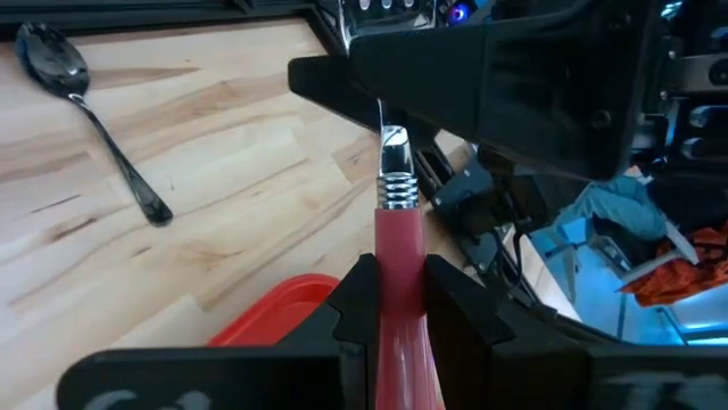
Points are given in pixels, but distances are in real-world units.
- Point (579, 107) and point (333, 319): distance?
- The vector from point (579, 107) to point (333, 319) has a length of 4 inches.
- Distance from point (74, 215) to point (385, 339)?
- The distance from point (385, 339) to point (74, 215) is 10 inches.
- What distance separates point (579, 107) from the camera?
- Point (579, 107) has a depth from the camera of 4 inches.
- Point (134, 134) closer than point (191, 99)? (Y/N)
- Y.
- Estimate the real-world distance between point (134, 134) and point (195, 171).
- The segment joining point (134, 134) and point (195, 171) has a length of 2 inches.
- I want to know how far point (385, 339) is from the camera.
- From the viewpoint of this photo, point (385, 339) is 4 inches away.
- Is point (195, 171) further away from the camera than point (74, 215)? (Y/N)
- Y.
